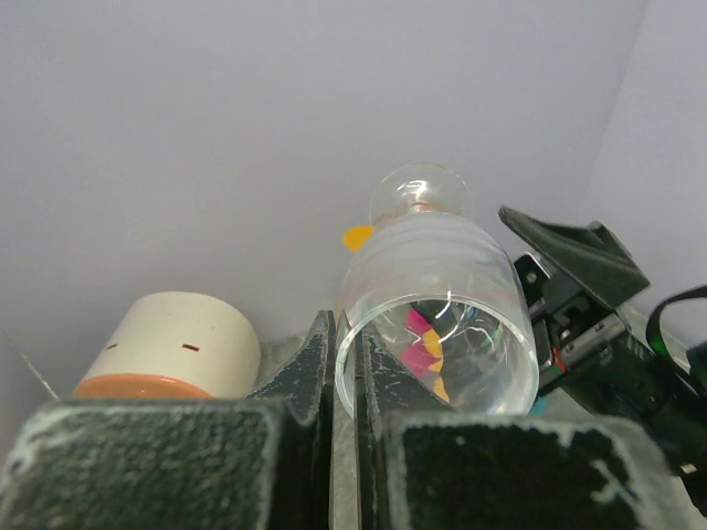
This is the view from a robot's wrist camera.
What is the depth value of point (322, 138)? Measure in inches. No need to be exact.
About 27 inches.

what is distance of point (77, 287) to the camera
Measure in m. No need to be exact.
About 0.67 metres.

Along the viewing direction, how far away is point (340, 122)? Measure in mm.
About 683 millimetres.

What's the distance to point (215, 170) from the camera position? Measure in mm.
About 650 millimetres.

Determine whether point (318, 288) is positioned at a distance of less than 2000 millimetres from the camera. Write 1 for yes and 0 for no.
1

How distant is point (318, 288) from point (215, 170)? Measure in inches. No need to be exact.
About 13 inches.

